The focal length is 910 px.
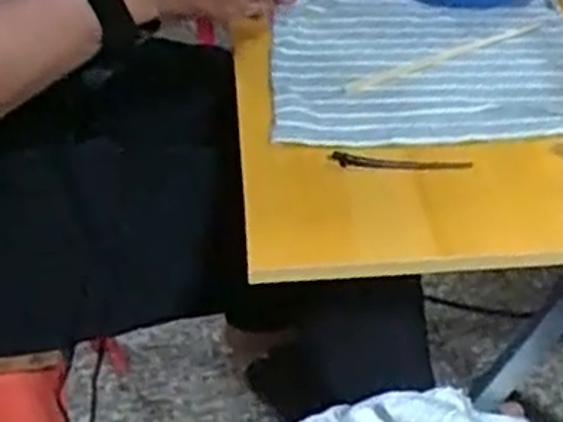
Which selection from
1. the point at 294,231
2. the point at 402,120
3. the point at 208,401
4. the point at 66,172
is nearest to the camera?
the point at 294,231

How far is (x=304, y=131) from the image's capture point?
28.94 inches

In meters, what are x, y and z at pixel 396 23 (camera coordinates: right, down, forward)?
(0.115, -0.187, 0.895)

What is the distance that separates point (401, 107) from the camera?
0.76 meters

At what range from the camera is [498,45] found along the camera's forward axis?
852 millimetres

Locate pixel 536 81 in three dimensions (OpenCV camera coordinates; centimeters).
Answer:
(22.9, -11.7, 79.6)

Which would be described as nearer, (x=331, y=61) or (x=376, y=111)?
(x=376, y=111)

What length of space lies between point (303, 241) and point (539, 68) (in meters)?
0.33

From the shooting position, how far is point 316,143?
730 mm

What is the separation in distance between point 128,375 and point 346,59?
2.215 feet

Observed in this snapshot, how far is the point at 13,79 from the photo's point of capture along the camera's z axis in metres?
0.67

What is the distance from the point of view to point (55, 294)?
862 mm

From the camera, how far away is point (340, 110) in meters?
0.76

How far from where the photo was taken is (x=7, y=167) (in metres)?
0.81

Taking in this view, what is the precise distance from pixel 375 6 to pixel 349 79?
173mm

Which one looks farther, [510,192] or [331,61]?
[331,61]

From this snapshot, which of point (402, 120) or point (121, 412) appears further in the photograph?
point (121, 412)

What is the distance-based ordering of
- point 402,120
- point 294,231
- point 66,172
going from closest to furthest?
point 294,231 < point 402,120 < point 66,172

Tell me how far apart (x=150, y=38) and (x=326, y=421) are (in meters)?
0.41

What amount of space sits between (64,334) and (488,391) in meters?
0.41

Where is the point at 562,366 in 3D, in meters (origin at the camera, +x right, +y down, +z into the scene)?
(0.395, 0.219, 1.256)

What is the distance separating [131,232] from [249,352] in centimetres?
48.9

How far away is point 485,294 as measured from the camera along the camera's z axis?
1347mm
